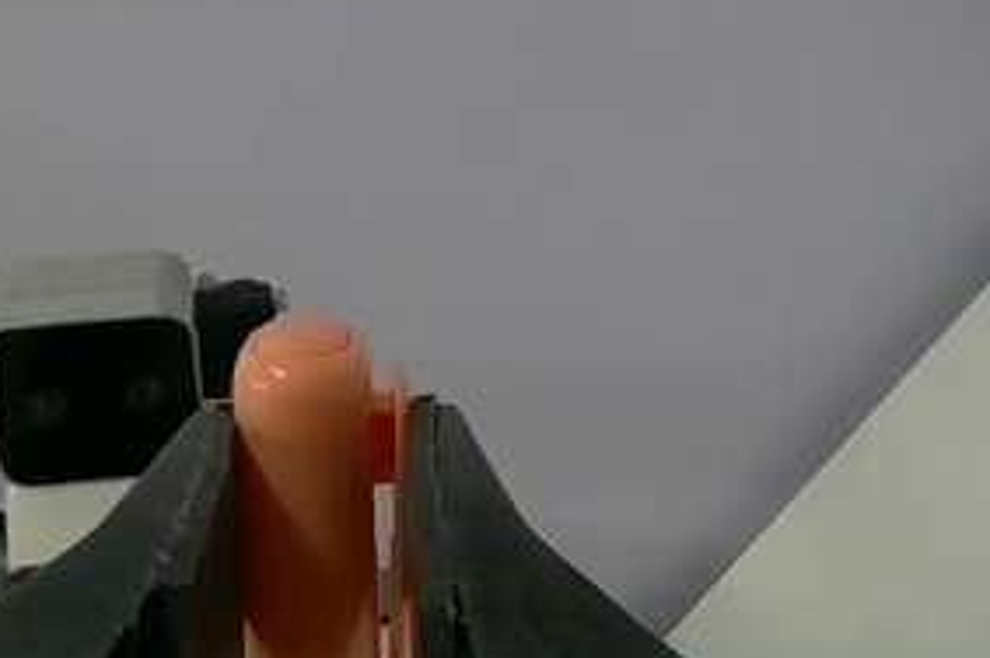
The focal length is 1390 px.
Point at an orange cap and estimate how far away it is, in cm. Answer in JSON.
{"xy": [299, 372], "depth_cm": 13.0}
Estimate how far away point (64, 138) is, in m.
0.709
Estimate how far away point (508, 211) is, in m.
0.722
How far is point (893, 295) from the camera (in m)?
0.733
